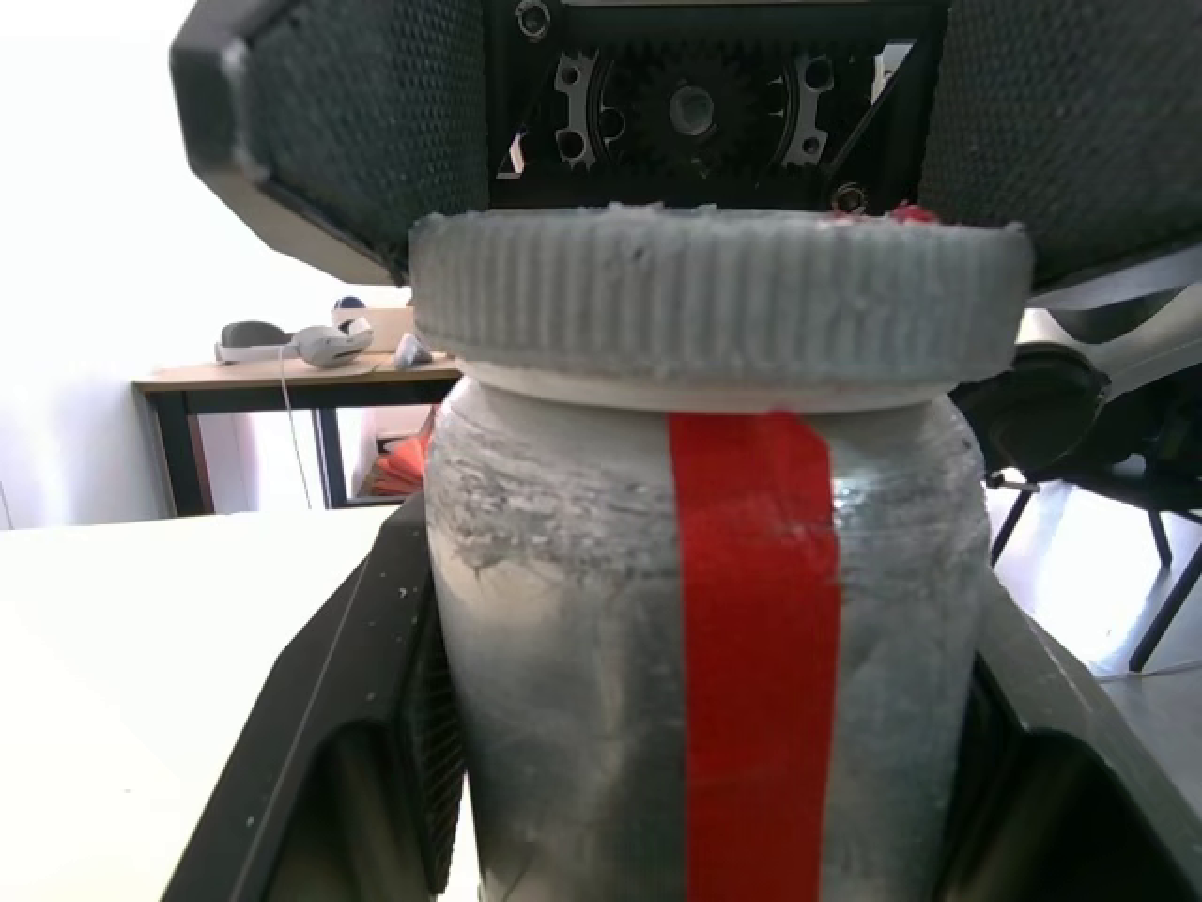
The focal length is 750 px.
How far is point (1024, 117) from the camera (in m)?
0.07
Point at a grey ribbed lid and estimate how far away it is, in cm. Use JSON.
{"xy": [699, 295], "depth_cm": 5.4}
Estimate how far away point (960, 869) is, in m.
0.06
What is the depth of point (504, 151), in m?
0.11
